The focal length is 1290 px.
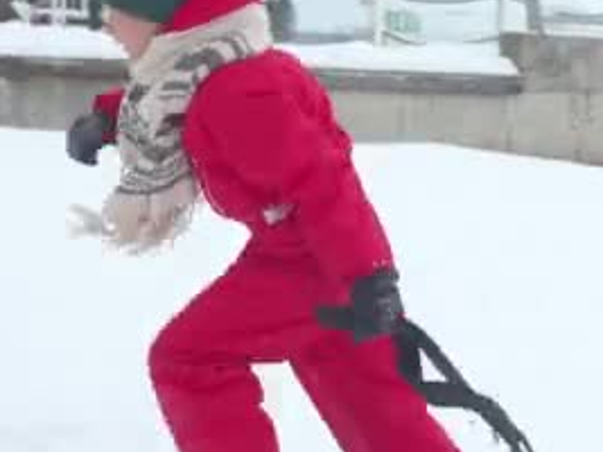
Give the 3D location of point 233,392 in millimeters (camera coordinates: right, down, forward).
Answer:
(-124, 307, 2411)

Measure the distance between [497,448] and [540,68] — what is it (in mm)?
5064

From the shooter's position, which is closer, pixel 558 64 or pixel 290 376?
pixel 290 376

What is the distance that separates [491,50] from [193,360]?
6448mm

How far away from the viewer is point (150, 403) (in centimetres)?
358

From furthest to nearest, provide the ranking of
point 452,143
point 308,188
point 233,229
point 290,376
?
point 452,143
point 233,229
point 290,376
point 308,188

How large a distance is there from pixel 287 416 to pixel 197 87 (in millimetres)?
1492

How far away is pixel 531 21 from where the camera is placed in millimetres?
8512

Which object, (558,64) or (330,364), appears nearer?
(330,364)

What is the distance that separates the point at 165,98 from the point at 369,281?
504 mm

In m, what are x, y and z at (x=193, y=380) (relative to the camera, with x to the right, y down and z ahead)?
(-0.20, 0.28, 2.39)

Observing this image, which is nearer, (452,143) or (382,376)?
(382,376)

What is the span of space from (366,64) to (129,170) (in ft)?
17.8

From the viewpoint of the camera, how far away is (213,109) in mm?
2282

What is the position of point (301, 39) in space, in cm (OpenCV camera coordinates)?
(0, -145, 1010)

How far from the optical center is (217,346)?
2.37 meters

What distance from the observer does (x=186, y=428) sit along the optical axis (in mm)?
2410

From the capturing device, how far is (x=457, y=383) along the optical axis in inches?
92.1

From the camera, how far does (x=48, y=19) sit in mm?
13854

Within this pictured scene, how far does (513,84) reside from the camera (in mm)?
8090

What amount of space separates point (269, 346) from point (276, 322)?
5 cm

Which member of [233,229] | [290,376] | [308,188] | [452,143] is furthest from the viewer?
[452,143]

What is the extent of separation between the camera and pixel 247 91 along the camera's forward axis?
225cm
